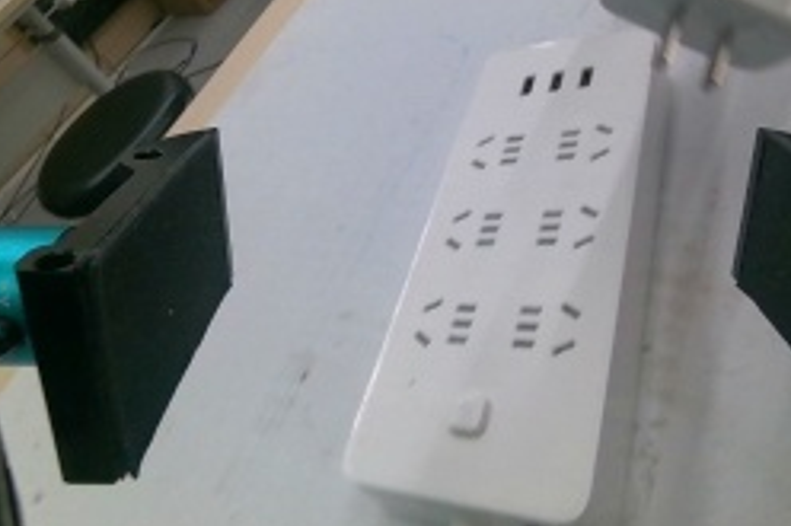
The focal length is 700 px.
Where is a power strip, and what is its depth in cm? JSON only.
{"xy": [499, 409], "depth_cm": 22.1}
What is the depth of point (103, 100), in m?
1.285
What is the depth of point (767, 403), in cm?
21.5
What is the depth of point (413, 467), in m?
0.221
